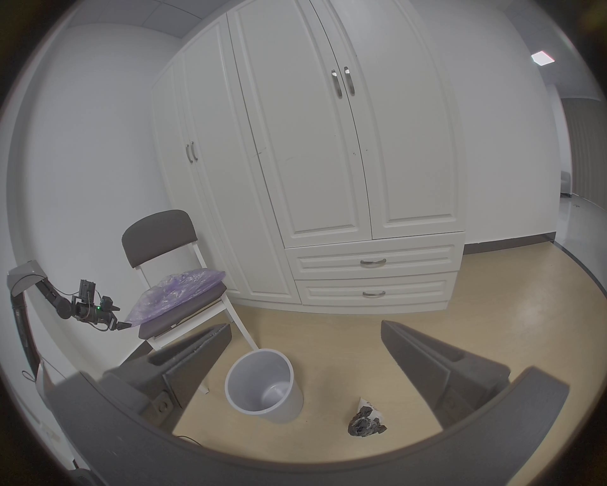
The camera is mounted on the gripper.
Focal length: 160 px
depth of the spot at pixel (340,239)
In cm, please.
67.4

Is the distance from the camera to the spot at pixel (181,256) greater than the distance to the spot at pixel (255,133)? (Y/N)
Y

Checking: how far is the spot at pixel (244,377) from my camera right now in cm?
46.9

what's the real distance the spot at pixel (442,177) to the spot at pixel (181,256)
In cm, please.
171.5

